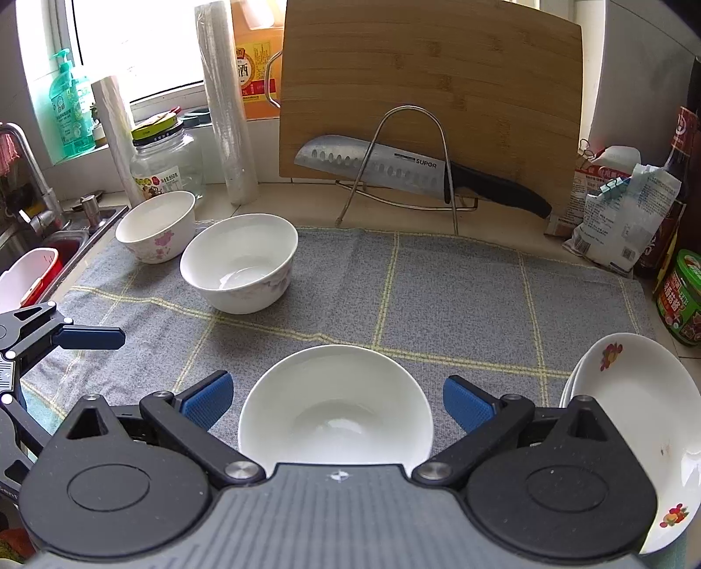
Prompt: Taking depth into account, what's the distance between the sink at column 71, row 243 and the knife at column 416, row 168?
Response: 60.3 cm.

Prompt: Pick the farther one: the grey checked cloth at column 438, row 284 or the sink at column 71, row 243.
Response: The sink.

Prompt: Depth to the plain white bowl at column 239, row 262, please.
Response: 33.0 cm.

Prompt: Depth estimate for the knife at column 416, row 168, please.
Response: 32.6 cm.

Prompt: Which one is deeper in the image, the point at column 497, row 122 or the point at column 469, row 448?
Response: The point at column 497, row 122.

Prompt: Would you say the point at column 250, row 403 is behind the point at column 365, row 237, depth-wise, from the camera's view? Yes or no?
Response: No.

